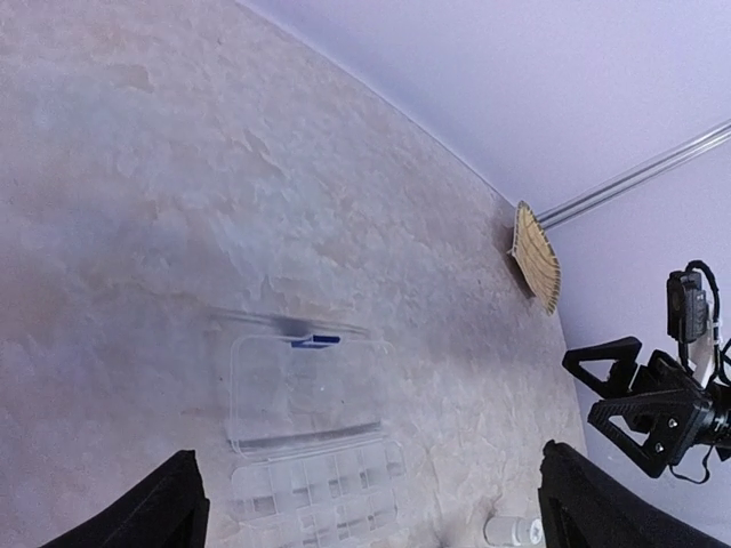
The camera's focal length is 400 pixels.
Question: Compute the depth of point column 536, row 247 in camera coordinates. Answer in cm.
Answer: Around 71.8cm.

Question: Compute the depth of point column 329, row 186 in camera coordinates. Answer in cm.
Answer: Around 34.6cm.

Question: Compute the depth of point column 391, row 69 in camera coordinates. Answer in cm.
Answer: Around 50.4cm.

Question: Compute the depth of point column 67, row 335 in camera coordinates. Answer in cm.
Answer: Around 15.4cm.

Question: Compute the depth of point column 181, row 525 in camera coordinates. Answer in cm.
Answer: Around 7.9cm.

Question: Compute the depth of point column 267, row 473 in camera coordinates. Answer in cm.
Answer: Around 20.4cm.

